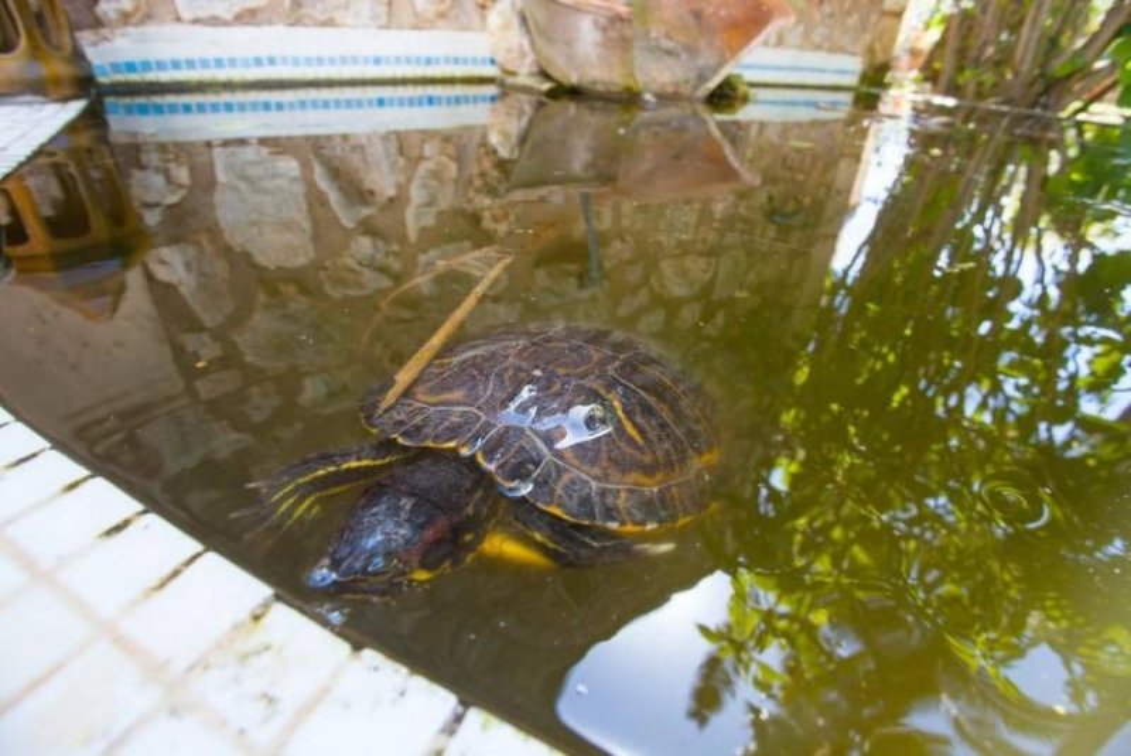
farthest of the turtle at (512, 461) and the wooden stick at (440, 337) - The wooden stick
the wooden stick at (440, 337) grasp width - 9 mm
line length the turtle at (512, 461) to the turtle shell at (566, 424) - 33 mm
the turtle shell at (566, 424) range from camera - 349 mm
